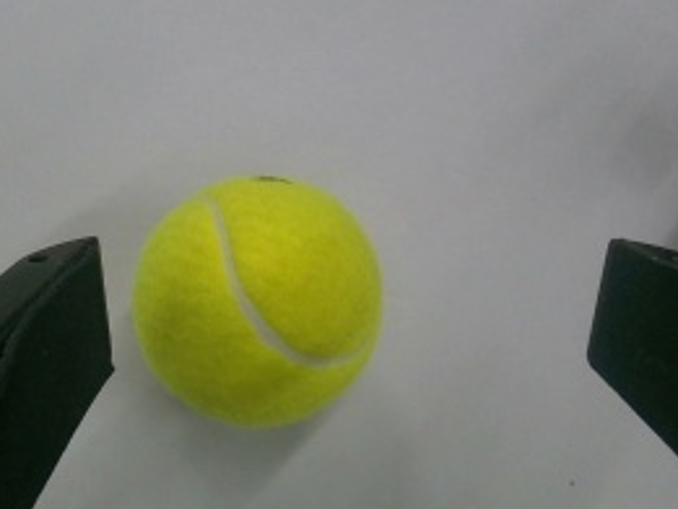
Input: distance from camera to the surface at x=567, y=346? (in centimetres) Number only.
Output: 22.7
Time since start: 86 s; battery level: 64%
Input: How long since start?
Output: It has been 86 seconds since the start.
Input: Need depth of the surface at x=367, y=203 from the camera. (in centimetres) Number only.
Output: 21.7
Input: What's farther from the viewpoint: the surface at x=35, y=354 or the surface at x=274, y=271?
Output: surface at x=274, y=271
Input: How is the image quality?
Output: The image is somewhat soft and low in resolution, but the main object is clear.
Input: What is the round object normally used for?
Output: Playing tennis
Input: Which sits closer to the camera, the surface at x=546, y=9 or the tennis ball at x=258, y=299, in this frame?
Output: tennis ball at x=258, y=299
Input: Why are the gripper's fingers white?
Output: They aren't white; the gripper's fingers are black or very dark.
